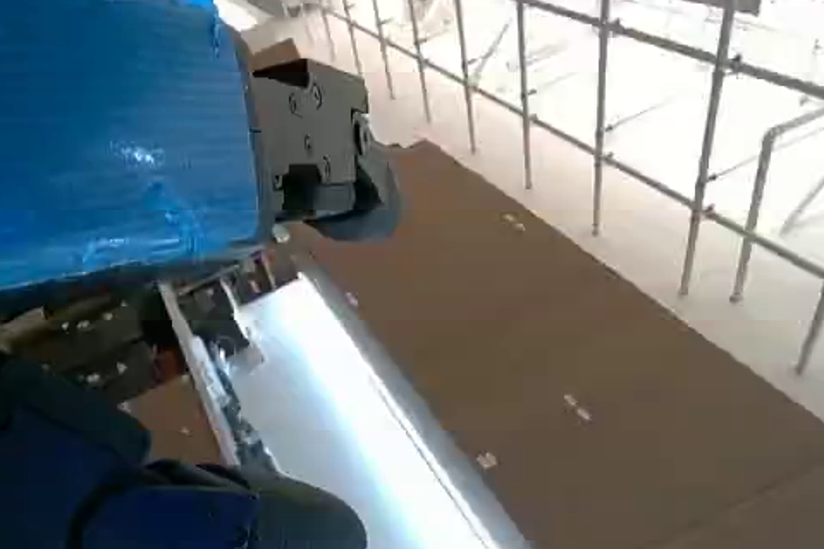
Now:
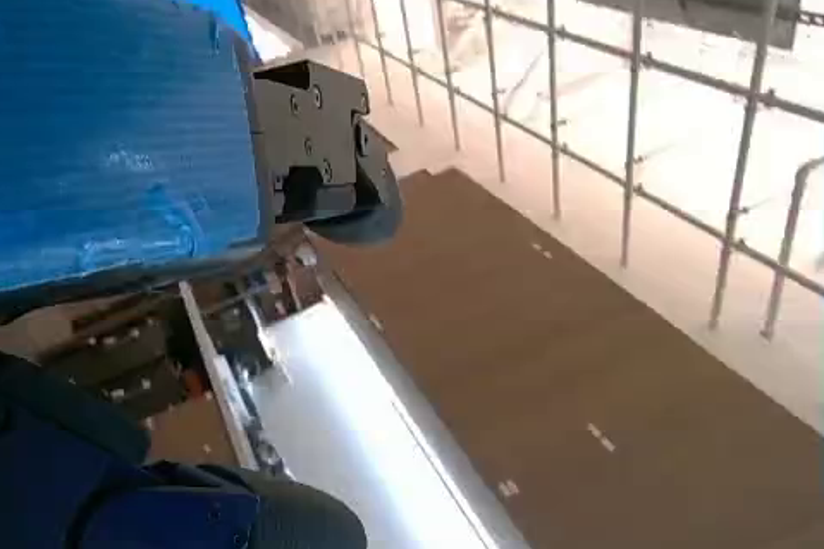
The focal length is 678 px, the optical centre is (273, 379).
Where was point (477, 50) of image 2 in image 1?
[445, 20]
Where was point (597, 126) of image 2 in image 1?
[567, 95]
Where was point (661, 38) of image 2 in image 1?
[628, 5]
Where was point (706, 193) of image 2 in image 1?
[675, 162]
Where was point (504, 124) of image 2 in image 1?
[475, 95]
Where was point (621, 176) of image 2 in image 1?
[592, 145]
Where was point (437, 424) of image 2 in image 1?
[415, 399]
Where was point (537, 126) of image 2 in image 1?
[508, 97]
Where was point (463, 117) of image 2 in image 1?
[433, 89]
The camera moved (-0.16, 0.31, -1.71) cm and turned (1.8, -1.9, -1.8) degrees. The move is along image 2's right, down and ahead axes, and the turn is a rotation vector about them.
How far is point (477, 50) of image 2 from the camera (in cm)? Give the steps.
Match in image 1: (445, 20)
Lens distortion: small
With the camera's turn undone = (445, 20) rotated by (-1.8, 1.9, 1.8) degrees = (477, 50)
Parallax in x = 477 − 477 = 0 px, too small to triangulate
Estimated depth ≈ 361.2 cm
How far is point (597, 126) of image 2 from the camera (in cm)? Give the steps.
Match in image 1: (567, 95)
Lens distortion: small
With the camera's turn undone = (567, 95) rotated by (-1.8, 1.9, 1.8) degrees = (599, 125)
Parallax in x = 599 − 597 = 2 px, too small to triangulate
Estimated depth ≈ 298.7 cm
